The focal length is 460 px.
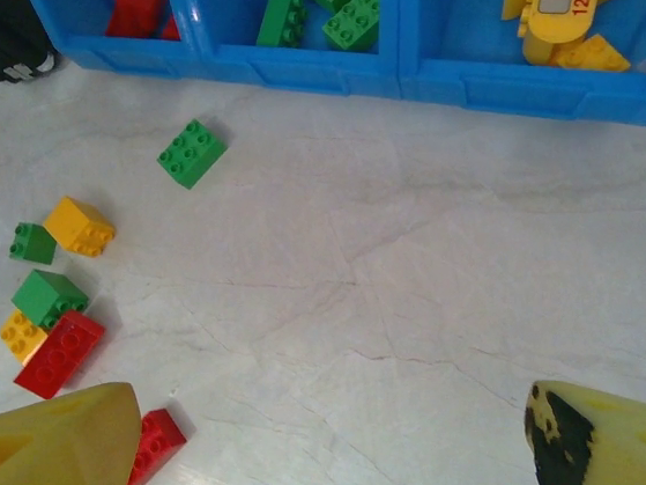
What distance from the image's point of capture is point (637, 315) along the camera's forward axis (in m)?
0.271

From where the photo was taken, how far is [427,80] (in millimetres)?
285

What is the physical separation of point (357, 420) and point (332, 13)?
0.313 m

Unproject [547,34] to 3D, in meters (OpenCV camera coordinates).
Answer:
(0.146, -0.135, 0.290)

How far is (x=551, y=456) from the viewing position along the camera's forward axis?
0.084 m

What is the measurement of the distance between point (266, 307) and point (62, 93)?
0.317 m

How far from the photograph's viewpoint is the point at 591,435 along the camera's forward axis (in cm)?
7.2

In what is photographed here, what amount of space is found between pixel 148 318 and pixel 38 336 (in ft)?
0.302

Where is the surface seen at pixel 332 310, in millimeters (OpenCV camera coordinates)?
(7, 48, 324)

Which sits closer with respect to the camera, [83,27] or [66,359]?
[66,359]

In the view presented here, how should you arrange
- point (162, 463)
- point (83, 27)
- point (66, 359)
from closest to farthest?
point (162, 463) < point (66, 359) < point (83, 27)

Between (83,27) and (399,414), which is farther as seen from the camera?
(83,27)

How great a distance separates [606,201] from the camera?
11.43 inches

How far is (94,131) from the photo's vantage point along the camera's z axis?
428 millimetres

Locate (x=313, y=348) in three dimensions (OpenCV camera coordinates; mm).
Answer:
(-6, 75, 322)

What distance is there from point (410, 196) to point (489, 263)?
7.2 centimetres

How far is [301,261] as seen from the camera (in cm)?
33.9

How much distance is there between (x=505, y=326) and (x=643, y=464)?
24.2cm

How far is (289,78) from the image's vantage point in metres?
0.332

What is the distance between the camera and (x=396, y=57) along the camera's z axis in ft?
0.910

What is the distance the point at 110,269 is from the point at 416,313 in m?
0.258

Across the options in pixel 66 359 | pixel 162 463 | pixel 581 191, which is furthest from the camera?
pixel 66 359

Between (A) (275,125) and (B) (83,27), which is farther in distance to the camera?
(B) (83,27)
